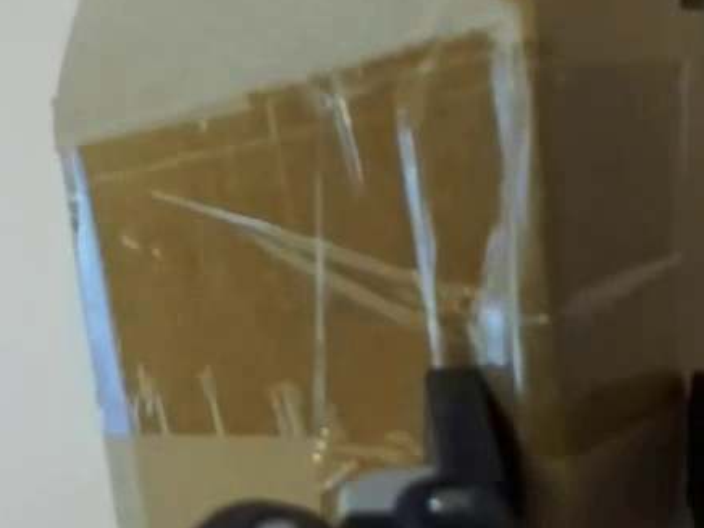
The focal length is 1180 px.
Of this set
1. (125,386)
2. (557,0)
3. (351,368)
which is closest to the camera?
(557,0)

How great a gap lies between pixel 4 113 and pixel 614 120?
0.728ft

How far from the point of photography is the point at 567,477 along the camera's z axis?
0.15m

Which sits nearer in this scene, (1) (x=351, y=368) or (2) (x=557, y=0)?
(2) (x=557, y=0)

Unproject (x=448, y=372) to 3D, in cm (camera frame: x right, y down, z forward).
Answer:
(1.3, 1.5, 16.3)

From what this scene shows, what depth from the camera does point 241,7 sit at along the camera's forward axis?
19.4cm

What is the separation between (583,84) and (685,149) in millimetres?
29

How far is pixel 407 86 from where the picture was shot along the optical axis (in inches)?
6.63

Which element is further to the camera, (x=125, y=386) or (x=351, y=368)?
(x=125, y=386)

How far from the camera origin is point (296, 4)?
185mm

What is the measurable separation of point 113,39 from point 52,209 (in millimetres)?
121

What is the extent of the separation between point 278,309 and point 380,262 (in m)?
0.02

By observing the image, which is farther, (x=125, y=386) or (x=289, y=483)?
(x=125, y=386)

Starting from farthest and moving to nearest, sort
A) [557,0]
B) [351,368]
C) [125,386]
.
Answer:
[125,386] → [351,368] → [557,0]

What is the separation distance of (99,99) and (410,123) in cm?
7.6

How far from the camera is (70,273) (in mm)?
329

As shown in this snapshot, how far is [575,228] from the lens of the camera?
0.16 m

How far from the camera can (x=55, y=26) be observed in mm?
320

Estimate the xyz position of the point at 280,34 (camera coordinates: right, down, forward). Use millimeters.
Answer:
(-11, -36, 187)

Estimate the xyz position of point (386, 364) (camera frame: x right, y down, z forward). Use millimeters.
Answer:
(5, 15, 178)

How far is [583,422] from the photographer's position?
0.519ft

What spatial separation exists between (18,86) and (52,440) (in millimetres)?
101

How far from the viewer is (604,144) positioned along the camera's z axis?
0.535 ft
